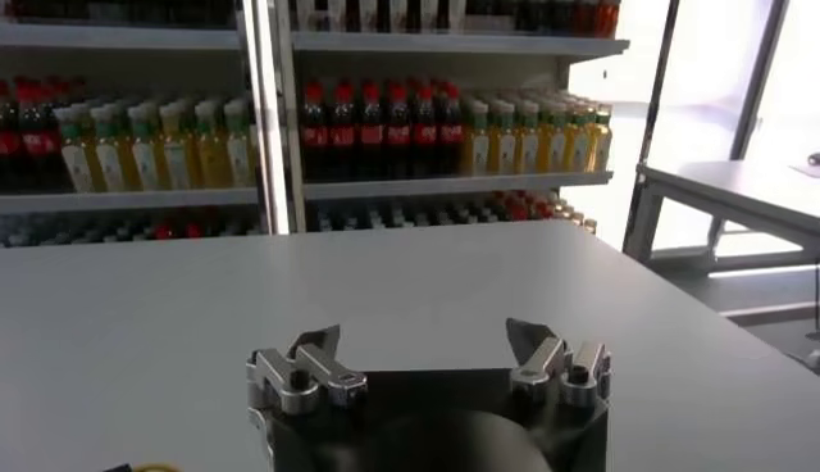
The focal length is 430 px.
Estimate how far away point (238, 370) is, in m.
0.329
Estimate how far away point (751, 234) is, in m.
2.285
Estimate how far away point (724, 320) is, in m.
0.400
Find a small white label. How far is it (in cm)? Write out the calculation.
Pixel: (72, 151)
Edges: (70, 145), (87, 192)
Apparent size = sqrt((87 - 70)**2 + (192 - 145)**2) = 50 px
Physical size ~ 11.0 cm
Depth = focal length * physical size / apparent size = 430 * 11.0 / 50 = 94.6 cm
